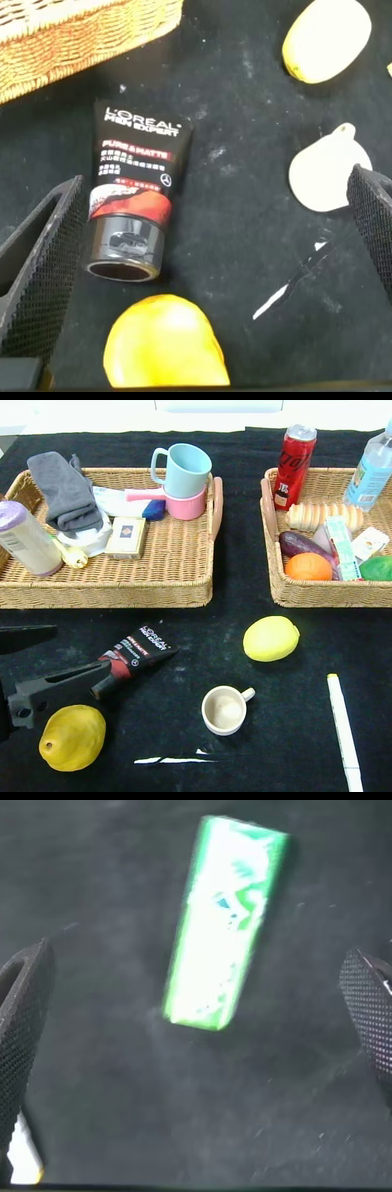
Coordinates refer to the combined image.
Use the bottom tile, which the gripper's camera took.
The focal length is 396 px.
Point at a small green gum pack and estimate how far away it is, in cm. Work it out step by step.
Location: (225, 921)
Opposite edges: (192, 1025), (247, 823)
Apparent span = √((247 - 192)² + (1025 - 823)²) = 209 px
Real span ≈ 8.0 cm
Depth = focal length × real span / apparent span = 396 × 8.0 / 209 = 15.2 cm
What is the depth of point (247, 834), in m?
0.132
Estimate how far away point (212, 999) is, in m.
0.157
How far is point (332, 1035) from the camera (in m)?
0.179
